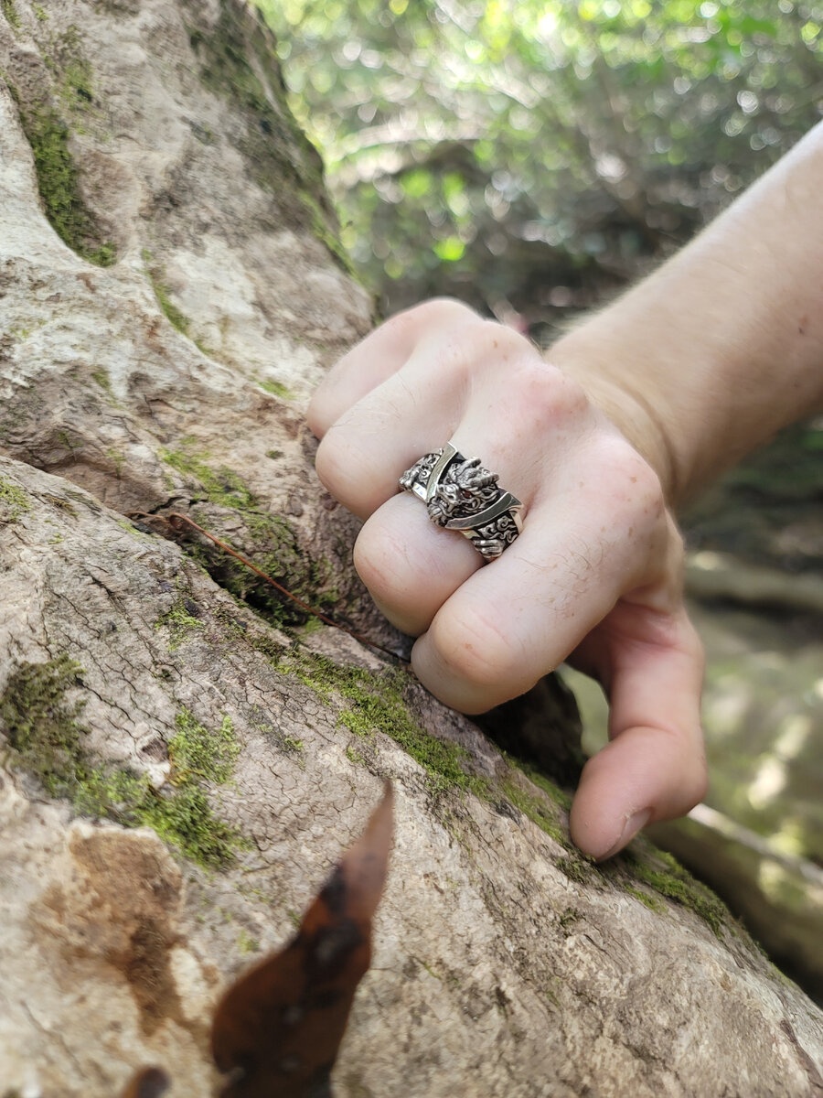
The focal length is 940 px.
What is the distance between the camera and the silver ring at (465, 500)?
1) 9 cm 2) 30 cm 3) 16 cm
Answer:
3) 16 cm
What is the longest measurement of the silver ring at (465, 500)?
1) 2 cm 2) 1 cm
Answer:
1) 2 cm
